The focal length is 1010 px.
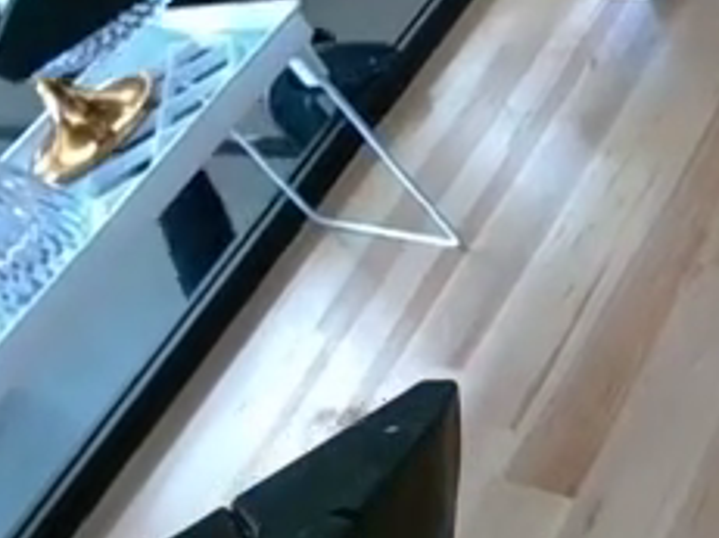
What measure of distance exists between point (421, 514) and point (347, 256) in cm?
50.1

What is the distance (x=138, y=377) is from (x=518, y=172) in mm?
238

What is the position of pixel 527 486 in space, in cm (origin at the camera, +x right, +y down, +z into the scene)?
(6.8, 8.9, 40.5)

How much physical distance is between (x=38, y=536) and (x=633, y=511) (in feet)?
1.063

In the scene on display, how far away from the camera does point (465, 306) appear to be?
50.1 centimetres

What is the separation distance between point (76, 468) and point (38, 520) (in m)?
0.031

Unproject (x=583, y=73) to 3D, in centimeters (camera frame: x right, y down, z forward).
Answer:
(13.0, -11.5, 57.6)

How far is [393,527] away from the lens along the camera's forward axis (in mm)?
83

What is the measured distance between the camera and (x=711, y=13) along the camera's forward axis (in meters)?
0.543

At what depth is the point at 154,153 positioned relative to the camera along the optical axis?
0.435 m

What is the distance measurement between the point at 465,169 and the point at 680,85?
0.132m

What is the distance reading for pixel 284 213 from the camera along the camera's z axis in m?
0.637

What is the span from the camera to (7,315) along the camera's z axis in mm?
406

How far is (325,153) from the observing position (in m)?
0.651

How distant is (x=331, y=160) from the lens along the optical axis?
2.144 feet

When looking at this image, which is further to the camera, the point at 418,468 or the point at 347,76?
the point at 347,76

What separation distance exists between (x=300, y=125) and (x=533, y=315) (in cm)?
26.8

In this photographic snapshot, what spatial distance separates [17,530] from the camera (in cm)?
56.2

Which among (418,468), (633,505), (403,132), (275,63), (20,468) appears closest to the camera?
(418,468)

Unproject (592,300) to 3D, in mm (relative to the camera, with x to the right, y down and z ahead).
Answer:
(107, 14, 452)

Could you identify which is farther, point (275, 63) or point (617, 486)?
point (275, 63)

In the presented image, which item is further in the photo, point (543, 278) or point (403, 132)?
point (403, 132)

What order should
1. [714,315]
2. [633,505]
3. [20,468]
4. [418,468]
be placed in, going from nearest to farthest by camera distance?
[418,468], [633,505], [714,315], [20,468]
